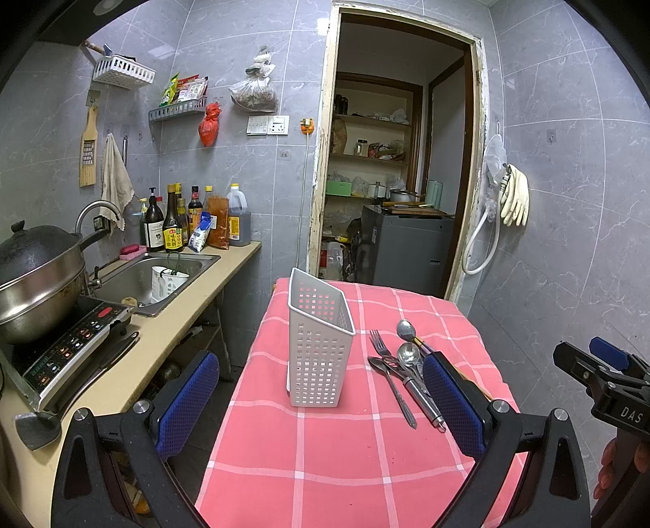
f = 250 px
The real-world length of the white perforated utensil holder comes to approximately 184 millimeters.
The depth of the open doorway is 2026 millimeters.
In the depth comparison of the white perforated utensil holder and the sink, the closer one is the white perforated utensil holder.
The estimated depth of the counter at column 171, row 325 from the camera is 447 millimeters.
